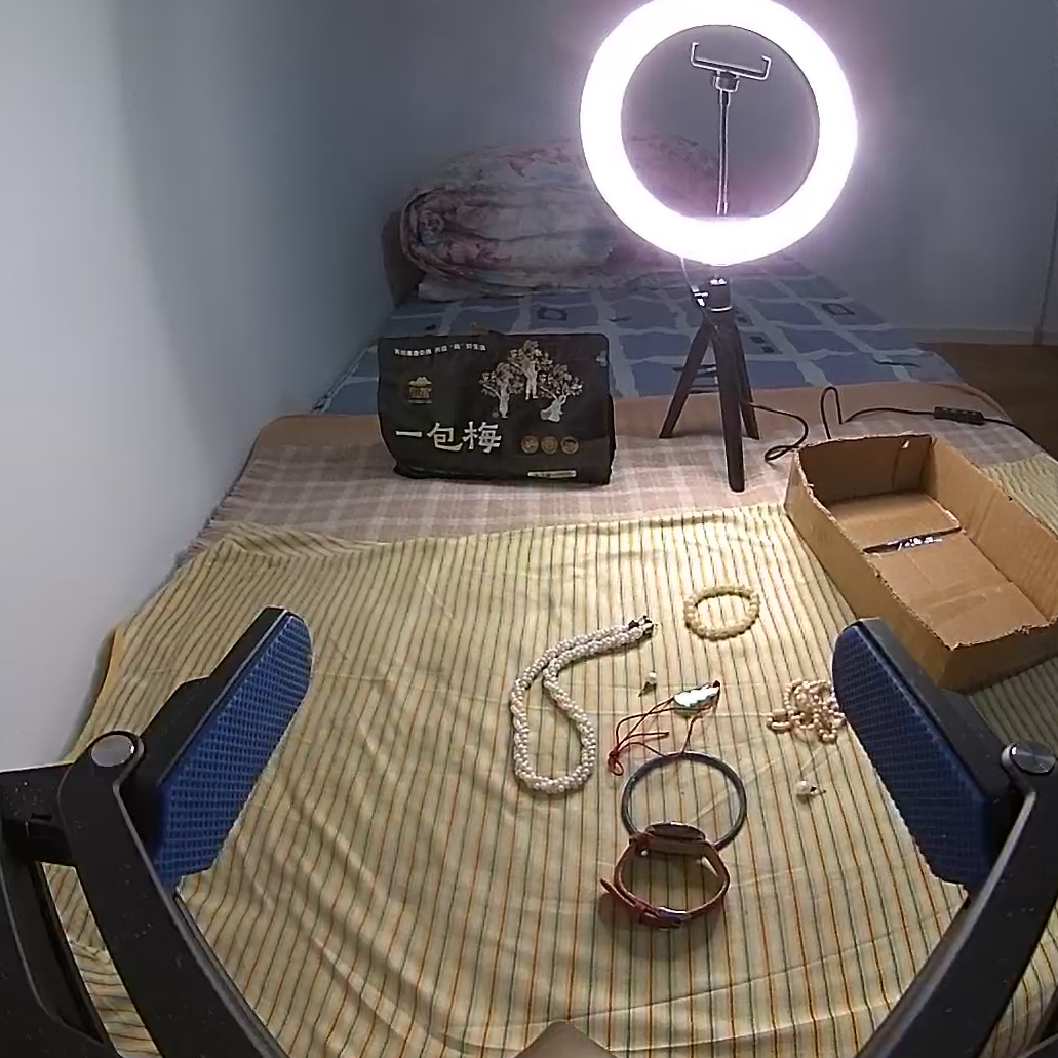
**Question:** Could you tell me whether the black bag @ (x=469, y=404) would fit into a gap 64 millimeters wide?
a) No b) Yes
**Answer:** a

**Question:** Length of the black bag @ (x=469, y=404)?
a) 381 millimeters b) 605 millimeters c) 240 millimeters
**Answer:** c

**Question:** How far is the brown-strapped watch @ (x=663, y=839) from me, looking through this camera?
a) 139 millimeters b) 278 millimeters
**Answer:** b

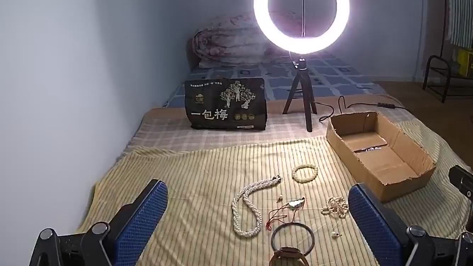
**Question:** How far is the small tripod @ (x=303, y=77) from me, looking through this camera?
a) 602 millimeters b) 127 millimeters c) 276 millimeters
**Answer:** a

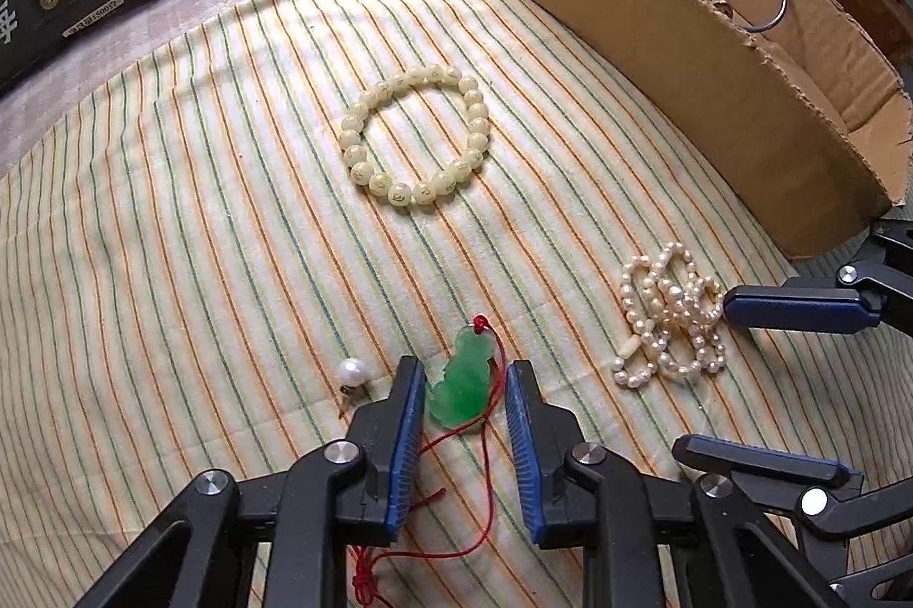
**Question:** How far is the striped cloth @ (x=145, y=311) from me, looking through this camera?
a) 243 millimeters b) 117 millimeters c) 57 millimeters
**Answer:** b

